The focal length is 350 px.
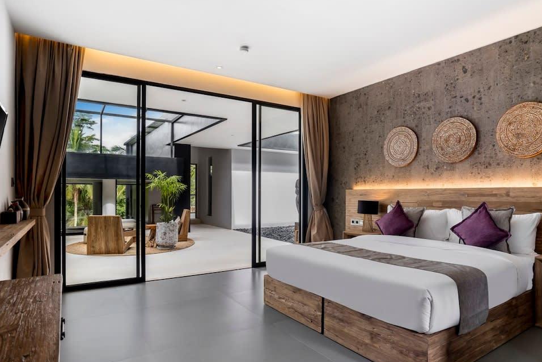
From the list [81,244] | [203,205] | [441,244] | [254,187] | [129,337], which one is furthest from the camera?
[203,205]

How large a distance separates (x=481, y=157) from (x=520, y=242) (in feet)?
3.75

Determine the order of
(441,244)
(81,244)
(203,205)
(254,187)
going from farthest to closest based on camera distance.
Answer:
(203,205)
(254,187)
(81,244)
(441,244)

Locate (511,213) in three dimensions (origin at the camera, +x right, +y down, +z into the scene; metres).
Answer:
(2.44, 0.33, 3.44)

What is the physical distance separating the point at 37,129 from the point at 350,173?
4380mm

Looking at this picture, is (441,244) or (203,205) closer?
(441,244)

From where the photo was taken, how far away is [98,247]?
5.27 metres

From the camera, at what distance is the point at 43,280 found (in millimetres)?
2028

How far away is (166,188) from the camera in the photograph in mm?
7426

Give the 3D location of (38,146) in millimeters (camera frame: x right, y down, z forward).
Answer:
(-2590, -384, 4059)

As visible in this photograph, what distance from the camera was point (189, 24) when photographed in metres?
3.70

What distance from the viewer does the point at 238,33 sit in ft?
12.7

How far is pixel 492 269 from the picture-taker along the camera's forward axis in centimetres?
265

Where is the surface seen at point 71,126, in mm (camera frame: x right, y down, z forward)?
(-2354, -643, 4294)

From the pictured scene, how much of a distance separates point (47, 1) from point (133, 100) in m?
1.62

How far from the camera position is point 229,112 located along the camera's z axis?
681cm

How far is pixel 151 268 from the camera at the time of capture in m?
5.52

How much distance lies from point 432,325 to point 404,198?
9.45 ft

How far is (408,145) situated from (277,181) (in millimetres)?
2363

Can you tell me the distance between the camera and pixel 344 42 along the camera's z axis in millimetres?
4077

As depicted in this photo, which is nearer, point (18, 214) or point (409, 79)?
point (18, 214)

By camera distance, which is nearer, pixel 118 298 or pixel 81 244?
pixel 118 298

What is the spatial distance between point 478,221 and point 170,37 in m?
3.83
